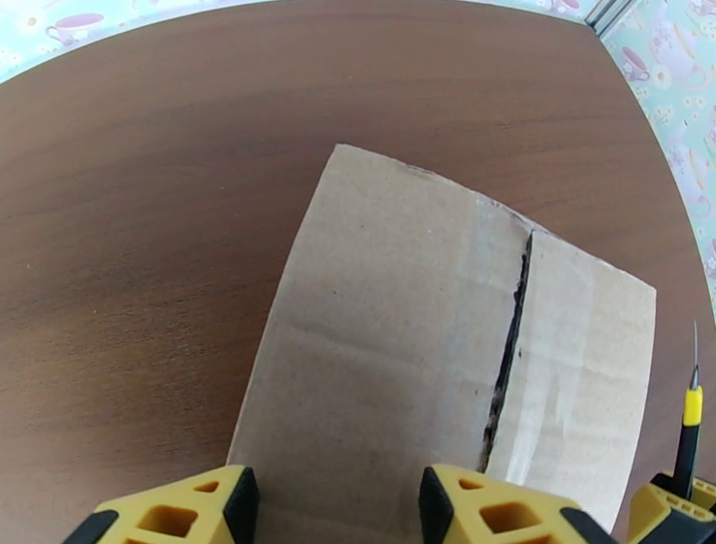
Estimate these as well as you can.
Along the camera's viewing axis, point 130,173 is 10in out.
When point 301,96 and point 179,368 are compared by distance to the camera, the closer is point 179,368.
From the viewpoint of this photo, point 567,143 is 14in away.
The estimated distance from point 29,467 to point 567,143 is 22in.
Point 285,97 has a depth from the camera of 12in.
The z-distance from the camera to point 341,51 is 13in.
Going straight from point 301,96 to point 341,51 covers 3in.
